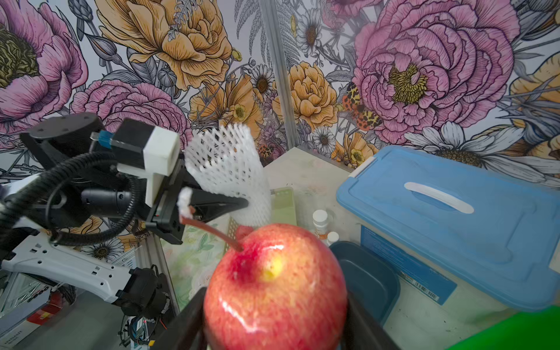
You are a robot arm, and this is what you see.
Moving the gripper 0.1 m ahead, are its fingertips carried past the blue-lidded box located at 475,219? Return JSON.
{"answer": false}
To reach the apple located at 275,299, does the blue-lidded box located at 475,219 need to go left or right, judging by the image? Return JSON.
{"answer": "left"}
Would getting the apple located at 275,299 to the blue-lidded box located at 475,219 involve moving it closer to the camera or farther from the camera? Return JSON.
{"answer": "farther"}
